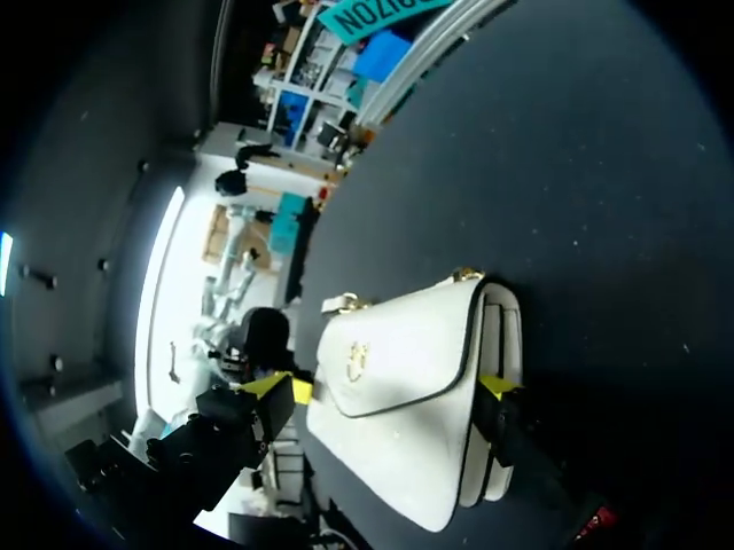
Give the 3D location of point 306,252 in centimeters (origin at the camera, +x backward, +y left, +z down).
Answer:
(-142.4, 44.0, -19.5)

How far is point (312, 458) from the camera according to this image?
1.302ft

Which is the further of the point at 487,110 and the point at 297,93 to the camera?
the point at 297,93

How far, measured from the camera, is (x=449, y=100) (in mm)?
226

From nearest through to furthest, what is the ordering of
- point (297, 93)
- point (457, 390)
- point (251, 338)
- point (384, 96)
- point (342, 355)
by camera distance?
1. point (457, 390)
2. point (342, 355)
3. point (251, 338)
4. point (384, 96)
5. point (297, 93)

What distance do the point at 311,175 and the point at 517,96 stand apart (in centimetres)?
355.2

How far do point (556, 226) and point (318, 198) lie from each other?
12.657ft

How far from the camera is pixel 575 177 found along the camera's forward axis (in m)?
0.096

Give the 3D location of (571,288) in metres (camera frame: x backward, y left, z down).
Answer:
(-0.096, -0.099, 0.002)

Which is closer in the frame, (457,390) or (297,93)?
(457,390)

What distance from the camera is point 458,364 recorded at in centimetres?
9.2

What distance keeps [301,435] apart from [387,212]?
1.790 ft

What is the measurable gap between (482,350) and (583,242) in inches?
3.12

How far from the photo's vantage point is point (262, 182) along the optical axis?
3.163 metres

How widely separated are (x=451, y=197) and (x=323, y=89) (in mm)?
2808

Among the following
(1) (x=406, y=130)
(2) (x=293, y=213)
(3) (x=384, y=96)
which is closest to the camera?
(1) (x=406, y=130)

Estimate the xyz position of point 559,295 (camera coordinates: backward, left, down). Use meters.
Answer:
(-0.103, -0.095, 0.005)

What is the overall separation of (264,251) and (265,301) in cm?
67.7

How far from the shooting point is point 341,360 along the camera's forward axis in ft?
0.661

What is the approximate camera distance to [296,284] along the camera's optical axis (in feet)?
4.418

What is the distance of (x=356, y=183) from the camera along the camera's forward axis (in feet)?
1.579

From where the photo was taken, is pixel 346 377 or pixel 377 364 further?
pixel 346 377

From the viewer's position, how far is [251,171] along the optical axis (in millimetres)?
2965
